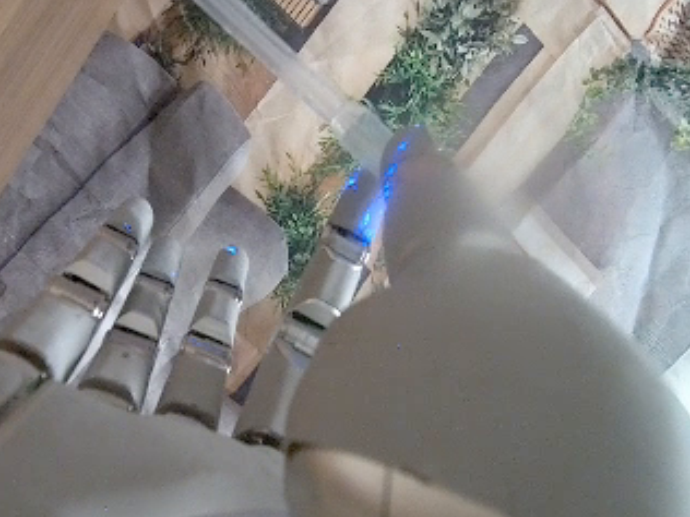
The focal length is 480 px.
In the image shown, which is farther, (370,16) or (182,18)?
(370,16)

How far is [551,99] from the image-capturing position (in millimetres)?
591

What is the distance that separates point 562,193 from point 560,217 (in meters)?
0.02

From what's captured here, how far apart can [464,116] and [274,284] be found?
10.18 inches

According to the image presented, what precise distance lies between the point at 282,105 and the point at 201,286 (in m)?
0.18

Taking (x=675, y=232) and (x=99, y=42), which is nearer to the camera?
(x=99, y=42)

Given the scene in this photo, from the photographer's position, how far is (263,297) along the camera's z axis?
0.49 metres

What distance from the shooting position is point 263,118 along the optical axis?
47.1 cm

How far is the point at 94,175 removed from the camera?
43.9 centimetres

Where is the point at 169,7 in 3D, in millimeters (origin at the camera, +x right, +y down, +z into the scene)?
(-168, -220, 450)

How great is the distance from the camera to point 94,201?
44.0 centimetres

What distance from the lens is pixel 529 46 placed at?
0.58 m

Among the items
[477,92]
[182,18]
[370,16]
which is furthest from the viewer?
[477,92]

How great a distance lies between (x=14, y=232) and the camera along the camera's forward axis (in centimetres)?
40.3

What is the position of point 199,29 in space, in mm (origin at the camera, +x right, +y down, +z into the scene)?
(-138, -199, 452)

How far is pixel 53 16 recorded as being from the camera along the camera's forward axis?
1.036 feet

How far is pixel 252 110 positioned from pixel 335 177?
0.336 ft

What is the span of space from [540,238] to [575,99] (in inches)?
5.39

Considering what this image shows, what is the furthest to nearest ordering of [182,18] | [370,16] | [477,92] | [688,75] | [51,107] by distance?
[688,75] → [477,92] → [370,16] → [182,18] → [51,107]

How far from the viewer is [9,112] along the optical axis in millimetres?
325

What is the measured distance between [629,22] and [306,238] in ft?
1.33

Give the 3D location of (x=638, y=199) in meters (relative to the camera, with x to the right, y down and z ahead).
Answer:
(0.306, -0.055, 0.635)

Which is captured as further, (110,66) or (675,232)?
(675,232)
